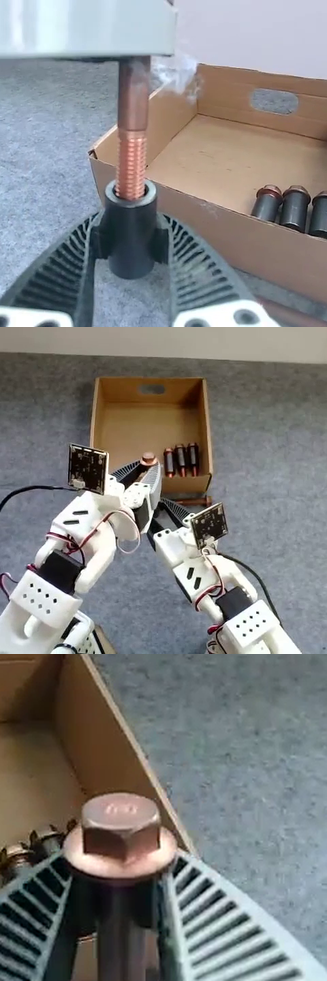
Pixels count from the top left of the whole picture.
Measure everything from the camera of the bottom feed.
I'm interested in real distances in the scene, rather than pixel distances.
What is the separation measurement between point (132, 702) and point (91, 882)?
0.337 m

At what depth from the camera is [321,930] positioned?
347mm

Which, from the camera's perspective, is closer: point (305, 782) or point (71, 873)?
point (71, 873)

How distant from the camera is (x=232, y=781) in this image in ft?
1.340

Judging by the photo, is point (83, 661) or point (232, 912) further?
point (83, 661)

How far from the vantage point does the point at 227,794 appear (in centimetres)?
39.7

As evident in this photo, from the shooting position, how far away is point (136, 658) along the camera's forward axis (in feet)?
1.563

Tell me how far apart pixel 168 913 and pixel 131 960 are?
0.071ft

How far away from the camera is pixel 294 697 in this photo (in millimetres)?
504

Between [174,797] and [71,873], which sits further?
[174,797]

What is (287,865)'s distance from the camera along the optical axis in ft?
1.220

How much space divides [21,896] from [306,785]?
346 mm

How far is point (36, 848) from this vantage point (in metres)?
0.306

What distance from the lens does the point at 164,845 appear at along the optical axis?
11.5cm

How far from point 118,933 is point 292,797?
31.5cm

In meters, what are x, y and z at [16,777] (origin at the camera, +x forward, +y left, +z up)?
(0.355, 0.088, 0.024)

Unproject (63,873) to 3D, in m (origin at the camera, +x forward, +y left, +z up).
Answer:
(0.117, 0.019, -0.011)
